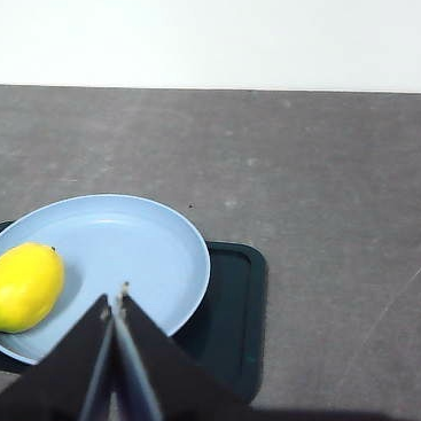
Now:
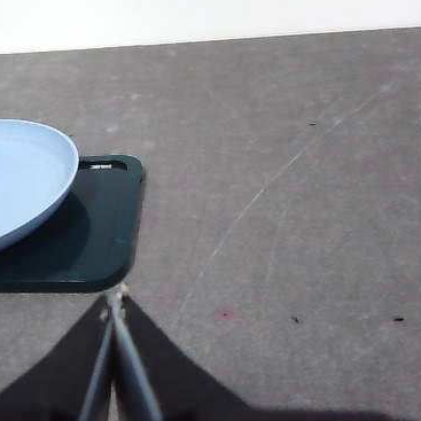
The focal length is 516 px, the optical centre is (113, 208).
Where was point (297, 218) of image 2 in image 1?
out of view
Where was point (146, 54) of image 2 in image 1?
[260, 103]
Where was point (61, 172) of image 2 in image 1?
[189, 265]
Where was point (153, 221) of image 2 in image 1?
[278, 332]
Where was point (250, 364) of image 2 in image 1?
out of view
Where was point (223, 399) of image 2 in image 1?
on the gripper
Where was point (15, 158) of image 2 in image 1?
[143, 238]
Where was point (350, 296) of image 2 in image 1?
out of view
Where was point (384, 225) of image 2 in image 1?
out of view
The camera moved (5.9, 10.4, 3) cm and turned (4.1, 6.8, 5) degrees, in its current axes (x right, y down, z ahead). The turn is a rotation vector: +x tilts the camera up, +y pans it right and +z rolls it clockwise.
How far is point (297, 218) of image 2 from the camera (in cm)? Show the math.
In image 1: out of view, so can't triangulate
Depth ≈ 35.9 cm
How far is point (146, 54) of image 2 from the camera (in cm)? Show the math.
In image 1: (260, 103)
Lens distortion: small
With the camera's turn undone = (260, 103) rotated by (-4.1, -6.8, -5) degrees = (187, 134)
Disparity in y = 134 - 54 = 80 px
Pixels from centre = 134 - 208 = -74 px
Depth = (focal length · move down - pixels from centre · move ahead) / disparity = (516 · 10.4 - (-74) · 3) / 80 = (5366.4 - (-222)) / 80 = 5588.4 / 80 = 69.9 cm
